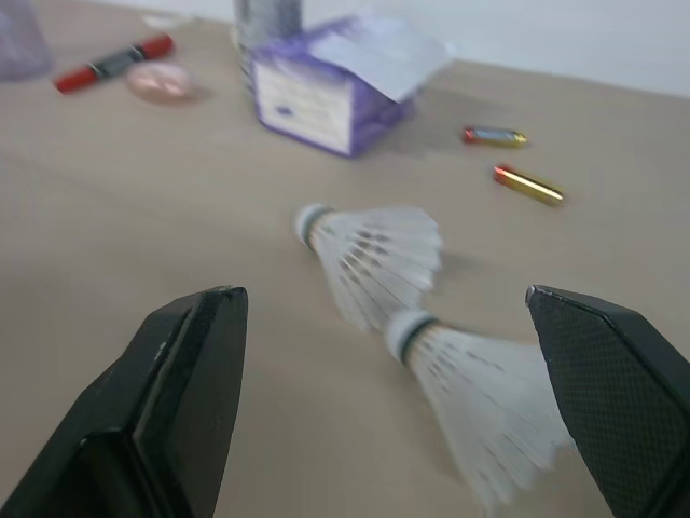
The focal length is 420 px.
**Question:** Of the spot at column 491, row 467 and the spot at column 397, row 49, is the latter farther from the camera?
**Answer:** Yes

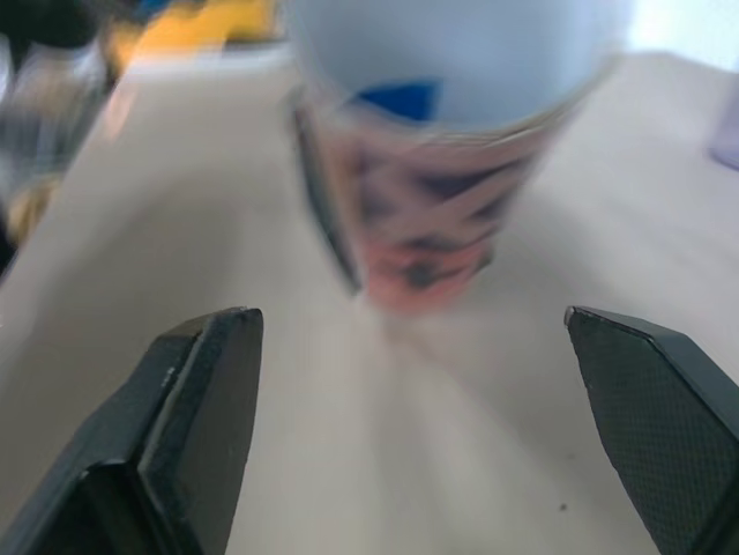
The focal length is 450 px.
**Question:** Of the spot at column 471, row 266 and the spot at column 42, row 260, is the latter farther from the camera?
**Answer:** Yes

